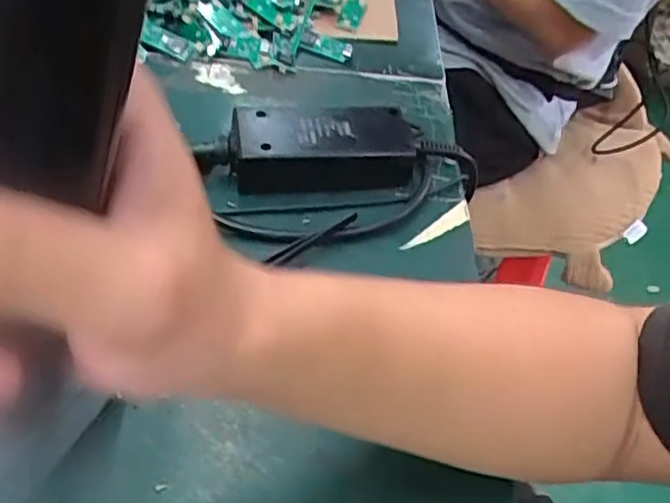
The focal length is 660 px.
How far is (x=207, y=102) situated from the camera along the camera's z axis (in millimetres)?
490

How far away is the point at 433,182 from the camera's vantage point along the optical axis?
1.482 ft

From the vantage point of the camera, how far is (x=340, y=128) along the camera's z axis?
1.424 feet

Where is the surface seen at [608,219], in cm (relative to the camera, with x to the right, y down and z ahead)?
(37.3, -4.3, 90.8)

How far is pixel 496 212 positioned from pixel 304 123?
17.59 inches

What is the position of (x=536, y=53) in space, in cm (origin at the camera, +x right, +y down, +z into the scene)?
(21.8, -21.4, 71.8)

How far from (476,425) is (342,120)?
0.751 feet

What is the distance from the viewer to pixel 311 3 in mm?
574

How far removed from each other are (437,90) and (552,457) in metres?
0.313

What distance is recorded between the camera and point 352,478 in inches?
12.09

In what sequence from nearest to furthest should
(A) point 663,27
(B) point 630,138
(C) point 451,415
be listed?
1. (C) point 451,415
2. (B) point 630,138
3. (A) point 663,27

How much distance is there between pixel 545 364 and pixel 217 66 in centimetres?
35.4

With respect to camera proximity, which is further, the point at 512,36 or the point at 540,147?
the point at 540,147

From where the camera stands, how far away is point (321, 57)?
54.3 cm

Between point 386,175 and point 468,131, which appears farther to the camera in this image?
point 468,131

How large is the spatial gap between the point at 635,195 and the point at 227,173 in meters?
0.679

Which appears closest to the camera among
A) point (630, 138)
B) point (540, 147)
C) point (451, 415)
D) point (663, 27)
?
point (451, 415)

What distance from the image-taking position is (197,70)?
1.691 ft

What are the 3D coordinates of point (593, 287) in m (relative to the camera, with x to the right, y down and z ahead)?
(0.378, 0.053, 0.972)

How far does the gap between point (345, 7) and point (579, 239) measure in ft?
1.656

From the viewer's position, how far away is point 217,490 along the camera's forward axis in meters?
0.300

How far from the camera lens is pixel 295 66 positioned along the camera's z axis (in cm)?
52.5

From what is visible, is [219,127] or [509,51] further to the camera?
[509,51]
